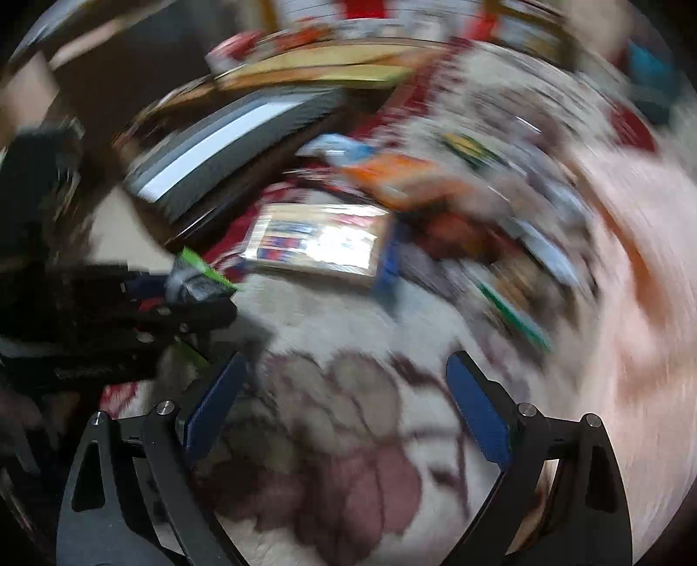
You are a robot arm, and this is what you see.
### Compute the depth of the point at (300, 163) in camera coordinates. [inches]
12 in

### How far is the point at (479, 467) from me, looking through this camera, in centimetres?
12 cm

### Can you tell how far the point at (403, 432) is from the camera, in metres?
0.14 m

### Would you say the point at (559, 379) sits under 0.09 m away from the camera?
no

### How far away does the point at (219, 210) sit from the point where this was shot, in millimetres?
258 mm

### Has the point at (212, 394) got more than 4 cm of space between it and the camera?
yes

